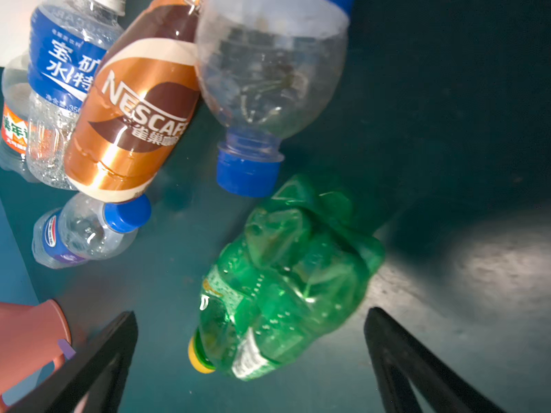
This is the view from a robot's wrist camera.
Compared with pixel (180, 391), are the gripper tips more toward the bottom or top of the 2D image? top
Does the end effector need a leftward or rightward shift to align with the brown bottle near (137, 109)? left
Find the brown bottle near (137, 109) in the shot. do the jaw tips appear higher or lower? lower
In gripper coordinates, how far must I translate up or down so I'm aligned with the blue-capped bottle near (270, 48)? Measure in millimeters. up: 93 mm
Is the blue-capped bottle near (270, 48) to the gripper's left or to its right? right
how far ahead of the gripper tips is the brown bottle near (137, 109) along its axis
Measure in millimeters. approx. 67 mm
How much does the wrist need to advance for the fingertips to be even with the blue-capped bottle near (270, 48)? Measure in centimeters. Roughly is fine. approx. 3 cm
